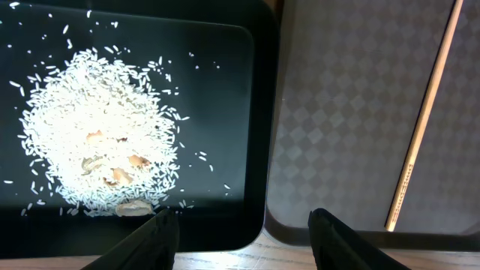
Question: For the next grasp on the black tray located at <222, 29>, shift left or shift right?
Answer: Left.

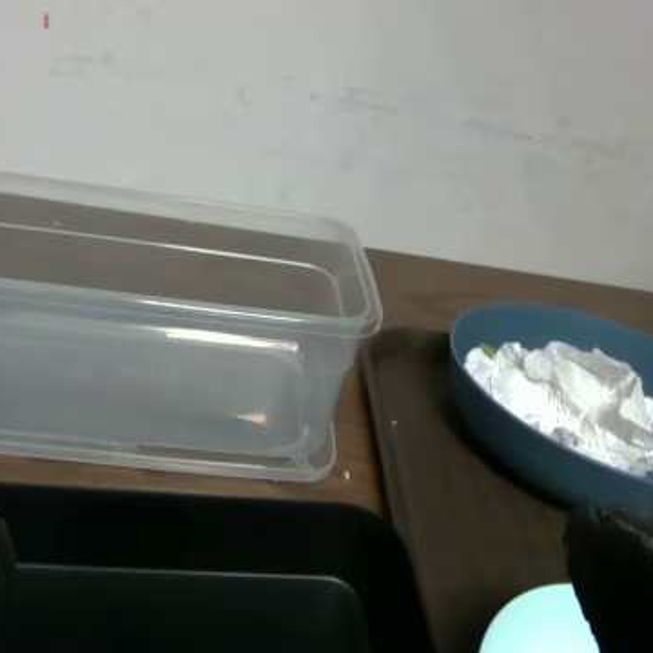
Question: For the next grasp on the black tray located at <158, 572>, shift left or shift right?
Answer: Left.

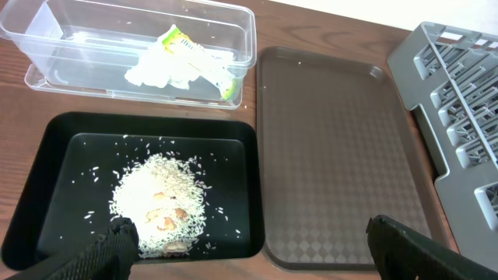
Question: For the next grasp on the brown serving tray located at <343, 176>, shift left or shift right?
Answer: Right.

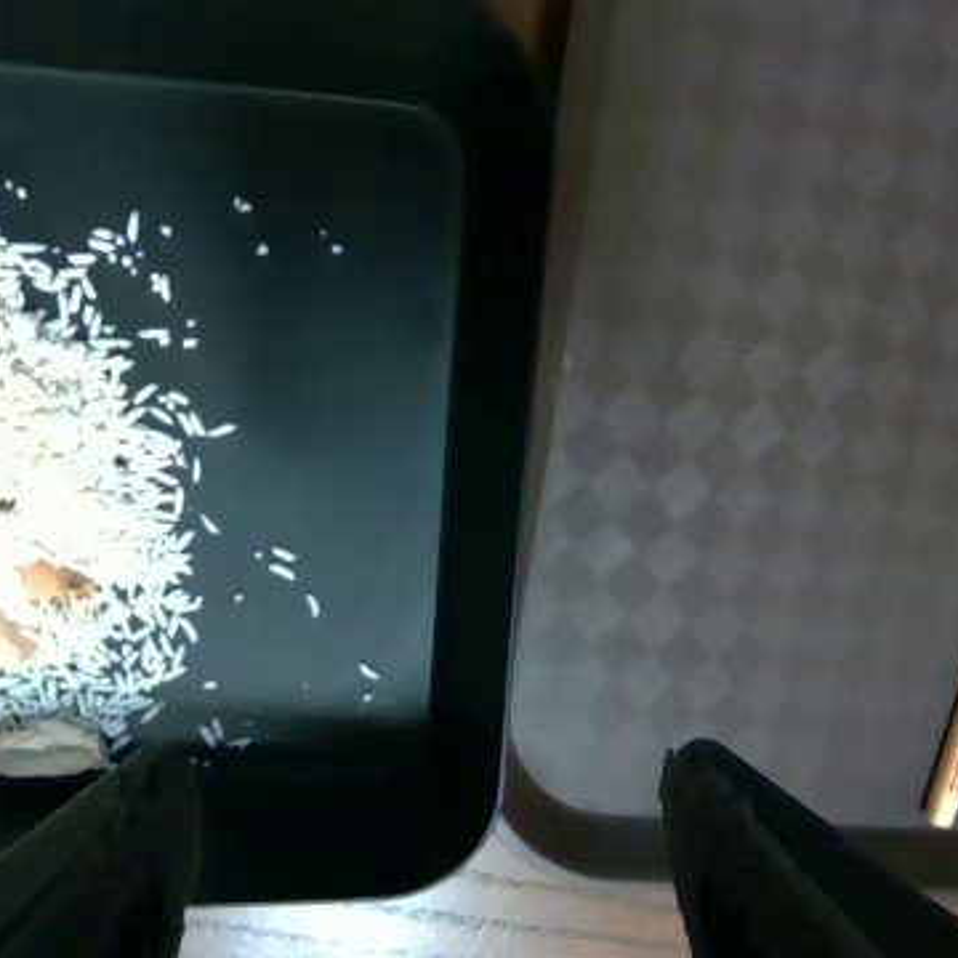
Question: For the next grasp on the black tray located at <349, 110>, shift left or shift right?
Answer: Left.

